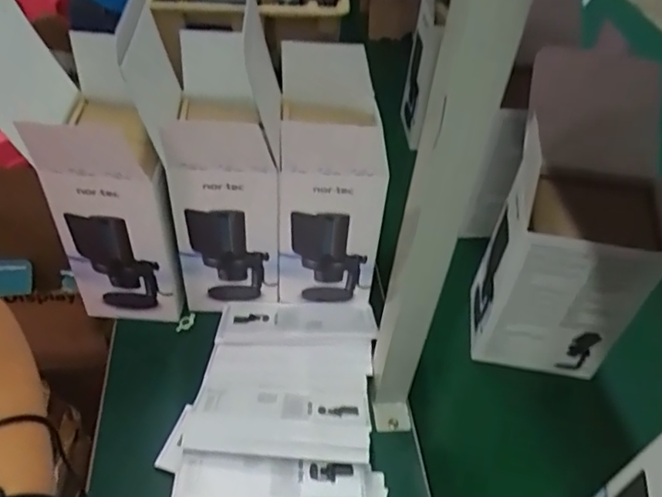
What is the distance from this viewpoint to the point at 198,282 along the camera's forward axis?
0.712 metres

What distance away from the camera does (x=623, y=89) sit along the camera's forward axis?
2.180 feet

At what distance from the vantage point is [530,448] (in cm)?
84.8

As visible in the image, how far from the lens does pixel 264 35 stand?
64.4 centimetres

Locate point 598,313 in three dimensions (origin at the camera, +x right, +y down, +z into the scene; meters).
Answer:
(0.294, 0.072, 0.641)

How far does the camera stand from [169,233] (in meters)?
0.641

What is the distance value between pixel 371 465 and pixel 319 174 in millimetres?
315

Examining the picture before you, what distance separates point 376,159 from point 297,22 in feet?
0.596

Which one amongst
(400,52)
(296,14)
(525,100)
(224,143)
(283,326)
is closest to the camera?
(224,143)

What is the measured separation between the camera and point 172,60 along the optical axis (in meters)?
0.665

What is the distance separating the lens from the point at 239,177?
595 mm

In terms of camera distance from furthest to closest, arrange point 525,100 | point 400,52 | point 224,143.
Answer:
point 400,52 > point 525,100 > point 224,143

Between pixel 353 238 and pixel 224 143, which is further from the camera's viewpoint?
pixel 353 238

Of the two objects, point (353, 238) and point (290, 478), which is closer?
point (290, 478)

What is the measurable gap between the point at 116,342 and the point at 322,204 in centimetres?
32.8

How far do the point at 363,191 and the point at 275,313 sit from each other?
20.9 centimetres

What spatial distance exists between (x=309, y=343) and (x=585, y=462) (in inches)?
16.75

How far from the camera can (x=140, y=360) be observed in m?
0.729

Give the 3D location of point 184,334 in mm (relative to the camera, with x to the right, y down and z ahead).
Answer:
(-183, 108, 728)

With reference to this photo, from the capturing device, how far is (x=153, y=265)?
65.7 cm

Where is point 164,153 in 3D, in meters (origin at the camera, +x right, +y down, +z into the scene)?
(-0.161, -0.093, 0.565)

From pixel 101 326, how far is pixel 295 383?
53.4 cm

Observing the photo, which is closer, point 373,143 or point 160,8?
point 373,143
